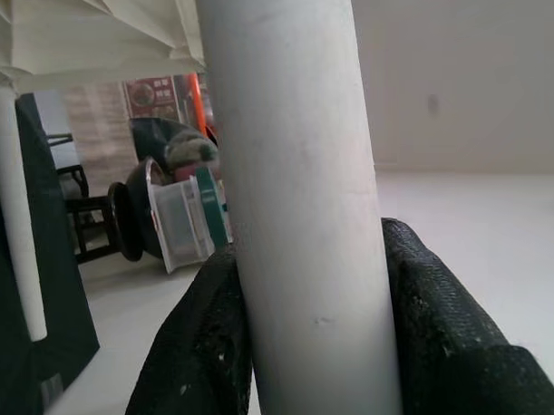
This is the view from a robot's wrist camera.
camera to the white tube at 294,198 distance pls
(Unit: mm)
61 mm.
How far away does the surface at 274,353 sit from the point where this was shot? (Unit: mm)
67 mm.
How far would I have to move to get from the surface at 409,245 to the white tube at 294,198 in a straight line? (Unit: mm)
28 mm.
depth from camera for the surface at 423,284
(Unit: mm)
63 mm.
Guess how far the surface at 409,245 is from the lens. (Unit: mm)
73 mm.
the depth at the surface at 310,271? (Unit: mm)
62 mm.
